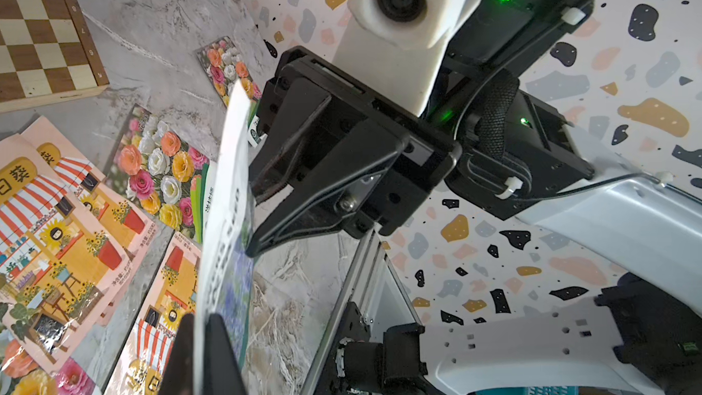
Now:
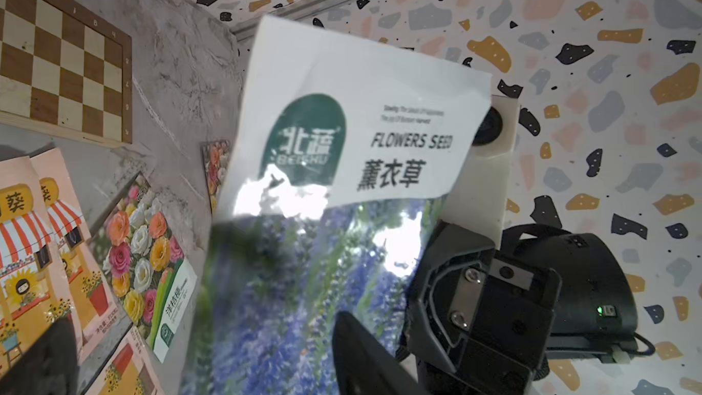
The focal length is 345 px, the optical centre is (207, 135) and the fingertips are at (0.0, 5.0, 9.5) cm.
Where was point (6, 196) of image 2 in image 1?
[9, 172]
